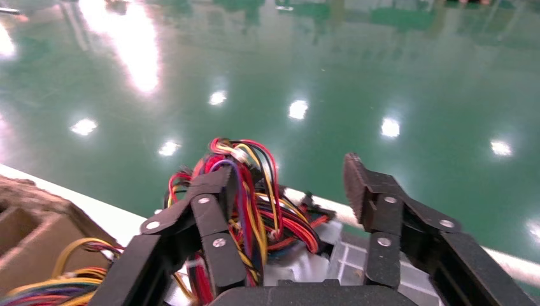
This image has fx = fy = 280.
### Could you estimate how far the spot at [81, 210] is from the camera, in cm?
32 cm.

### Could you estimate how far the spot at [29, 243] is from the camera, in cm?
27 cm.

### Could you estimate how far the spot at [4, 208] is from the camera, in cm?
34 cm.

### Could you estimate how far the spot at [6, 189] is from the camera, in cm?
33 cm.

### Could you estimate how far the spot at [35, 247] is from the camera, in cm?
27 cm.

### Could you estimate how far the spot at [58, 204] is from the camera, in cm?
31 cm.

